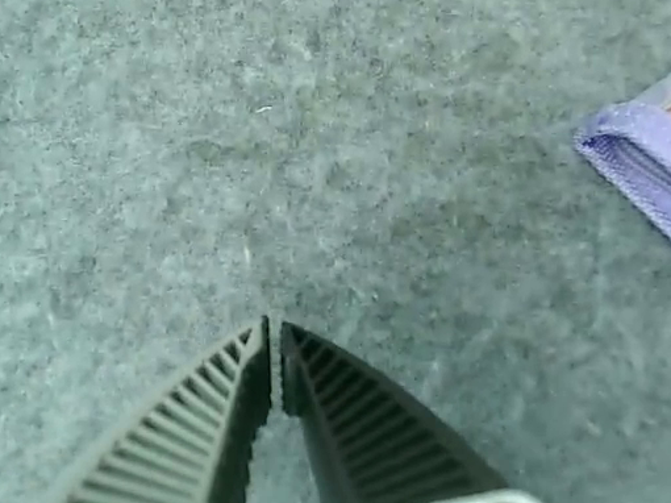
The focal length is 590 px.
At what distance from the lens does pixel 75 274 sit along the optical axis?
16.0 centimetres

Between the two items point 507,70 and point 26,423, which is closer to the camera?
point 26,423

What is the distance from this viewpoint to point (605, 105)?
0.580ft

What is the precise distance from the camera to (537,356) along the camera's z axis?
15.6 centimetres

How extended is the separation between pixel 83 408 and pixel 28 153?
76mm

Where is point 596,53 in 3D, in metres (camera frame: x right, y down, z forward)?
(0.079, -0.060, 0.182)

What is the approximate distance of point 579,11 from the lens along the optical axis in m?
0.19

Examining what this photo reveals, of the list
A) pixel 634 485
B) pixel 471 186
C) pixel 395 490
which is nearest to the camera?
pixel 395 490

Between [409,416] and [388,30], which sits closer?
[409,416]

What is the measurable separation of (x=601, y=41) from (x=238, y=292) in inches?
5.25

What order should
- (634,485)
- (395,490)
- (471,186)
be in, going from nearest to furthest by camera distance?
(395,490) → (634,485) → (471,186)

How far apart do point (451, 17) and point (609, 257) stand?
0.09 meters

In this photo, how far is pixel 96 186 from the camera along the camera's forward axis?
6.60 inches

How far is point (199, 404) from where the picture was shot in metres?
0.10

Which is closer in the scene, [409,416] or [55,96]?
[409,416]

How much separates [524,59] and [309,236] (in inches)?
3.36

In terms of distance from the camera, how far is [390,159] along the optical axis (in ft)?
0.56

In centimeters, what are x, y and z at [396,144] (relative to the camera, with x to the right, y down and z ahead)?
(1.8, -3.1, 17.2)

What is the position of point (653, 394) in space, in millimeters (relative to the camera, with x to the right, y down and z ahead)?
(80, 36, 154)

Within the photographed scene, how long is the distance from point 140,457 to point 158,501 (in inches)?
0.41

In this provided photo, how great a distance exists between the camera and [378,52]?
0.595ft

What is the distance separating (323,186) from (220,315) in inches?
1.81

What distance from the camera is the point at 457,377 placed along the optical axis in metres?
0.15
